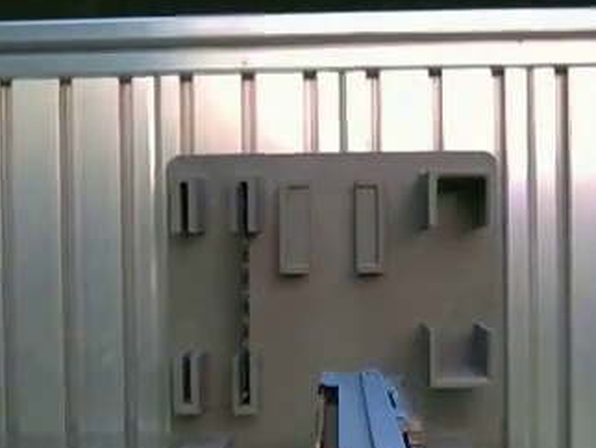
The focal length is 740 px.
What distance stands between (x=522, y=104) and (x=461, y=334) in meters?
0.15

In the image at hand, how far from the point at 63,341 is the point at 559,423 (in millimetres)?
322

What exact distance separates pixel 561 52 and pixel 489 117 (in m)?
0.06

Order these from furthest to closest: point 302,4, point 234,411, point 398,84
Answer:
point 302,4
point 398,84
point 234,411

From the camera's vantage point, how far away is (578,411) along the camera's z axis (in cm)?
45.5

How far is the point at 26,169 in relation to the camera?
47.8 centimetres

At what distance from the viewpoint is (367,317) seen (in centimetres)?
45.5

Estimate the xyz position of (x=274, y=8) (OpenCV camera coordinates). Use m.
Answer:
(-0.039, -0.376, 1.297)

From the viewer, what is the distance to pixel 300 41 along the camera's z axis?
472mm

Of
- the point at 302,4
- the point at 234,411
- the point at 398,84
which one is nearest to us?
the point at 234,411

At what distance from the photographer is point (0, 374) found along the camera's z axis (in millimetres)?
476

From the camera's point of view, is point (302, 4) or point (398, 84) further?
point (302, 4)

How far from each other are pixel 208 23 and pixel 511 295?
25.9cm

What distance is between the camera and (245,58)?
470 mm

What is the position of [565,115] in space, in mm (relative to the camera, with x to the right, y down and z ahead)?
(170, -69, 461)

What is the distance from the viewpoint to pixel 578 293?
0.46 meters

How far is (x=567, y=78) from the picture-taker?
0.46 m

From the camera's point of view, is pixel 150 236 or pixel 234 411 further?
pixel 150 236

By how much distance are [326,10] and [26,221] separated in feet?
3.03

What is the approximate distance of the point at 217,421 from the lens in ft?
1.51

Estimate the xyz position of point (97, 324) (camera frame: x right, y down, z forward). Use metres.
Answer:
(-0.129, 0.065, 0.474)

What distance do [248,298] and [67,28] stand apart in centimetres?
20.9
